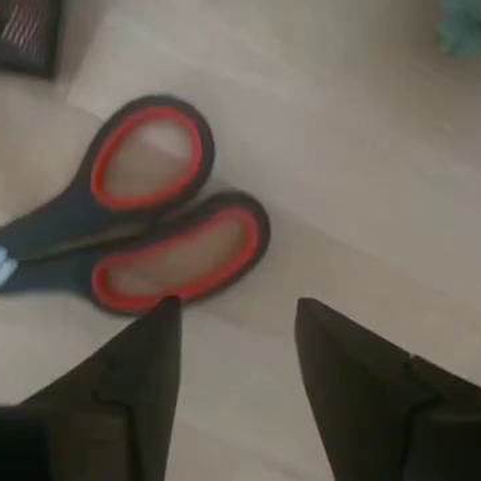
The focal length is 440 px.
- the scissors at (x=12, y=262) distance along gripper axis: 54 mm
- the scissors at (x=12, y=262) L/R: left
